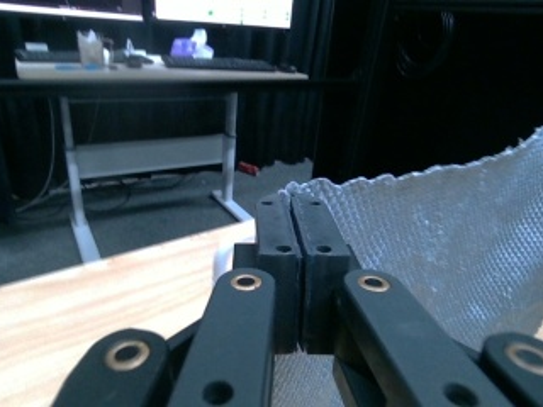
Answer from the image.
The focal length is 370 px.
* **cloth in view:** yes
